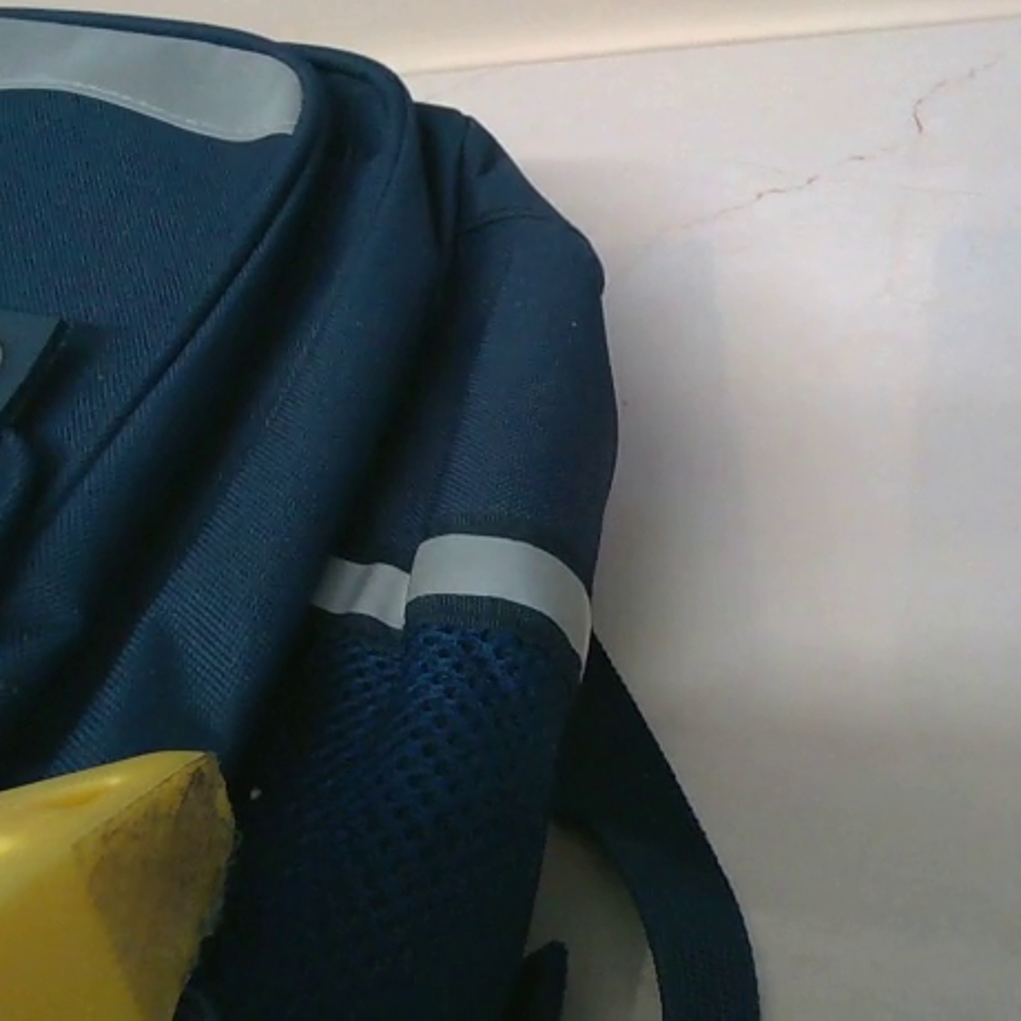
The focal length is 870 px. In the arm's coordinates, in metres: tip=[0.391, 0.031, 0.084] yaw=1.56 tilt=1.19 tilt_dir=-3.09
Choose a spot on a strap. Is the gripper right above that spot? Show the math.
Strap: at (619, 793)
Going straight down, the gripper lands at: (709, 946)
Gap right in the image ≈ -0.016 m
Gap up in the image ≈ 0.027 m
Image right, in the arm's axes = (cos(yaw), sin(yaw)) = (cos(1.56), sin(1.56)) = (0.011, 1.000)
Image up, in the arm's axes = (-sin(yaw), cos(yaw)) = (-1.000, 0.011)
Move = gap right * image right + gap up * image up = -0.016 * (0.011, 1.000) + 0.027 * (-1.000, 0.011) = (-0.027, -0.016) m
Goal = tip + move = (0.391, 0.031) + (-0.027, -0.016) = (0.364, 0.015) m
Distance to move = sqrt((-0.027)^2 + (-0.016)^2) = 0.031 m
Lined up (within 0.02 m)? 0.031 >= 0.02, so no
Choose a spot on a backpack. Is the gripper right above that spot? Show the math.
Backpack: at (280, 417)
Going straight down, the gripper lands at: (709, 946)
Gap right in the image ≈ -0.064 m
Gap up in the image ≈ 0.068 m
Image right, in the arm's axes = (cos(yaw), sin(yaw)) = (cos(1.56), sin(1.56)) = (0.011, 1.000)
Image up, in the arm's axes = (-sin(yaw), cos(yaw)) = (-1.000, 0.011)
Move = gap right * image right + gap up * image up = -0.064 * (0.011, 1.000) + 0.068 * (-1.000, 0.011) = (-0.069, -0.063) m
Goal = tip + move = (0.391, 0.031) + (-0.069, -0.063) = (0.322, -0.032) m
Distance to move = sqrt((-0.069)^2 + (-0.063)^2) = 0.093 m
Lined up (within 0.02 m)? 0.093 >= 0.02, so no
